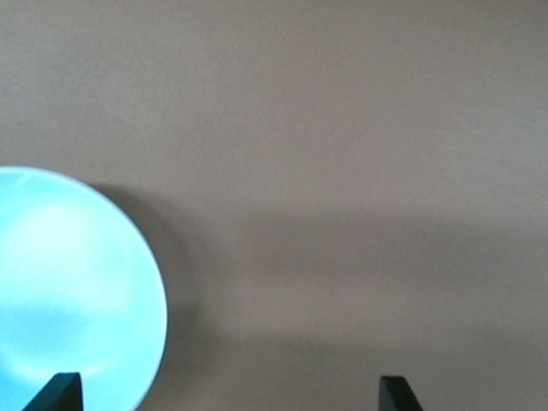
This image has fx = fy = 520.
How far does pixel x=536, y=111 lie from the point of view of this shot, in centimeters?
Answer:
25.4 cm
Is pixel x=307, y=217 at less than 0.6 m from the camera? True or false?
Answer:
true
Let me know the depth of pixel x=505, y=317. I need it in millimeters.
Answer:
260 mm
